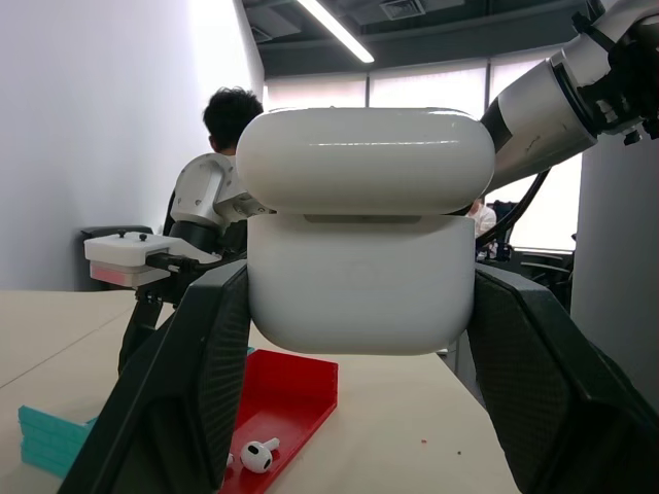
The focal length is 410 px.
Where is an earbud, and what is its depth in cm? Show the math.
Position in the image: (257, 453)
Opposite edges: (244, 446), (272, 458)
Size in pixels = sqrt((272 - 244)**2 + (458 - 446)**2) = 30 px
Physical size ~ 1.8 cm
Depth = focal length * physical size / size in pixels = 410 * 1.8 / 30 = 24.6 cm
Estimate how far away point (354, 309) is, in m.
0.086
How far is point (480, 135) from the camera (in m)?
0.076
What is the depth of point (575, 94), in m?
0.265
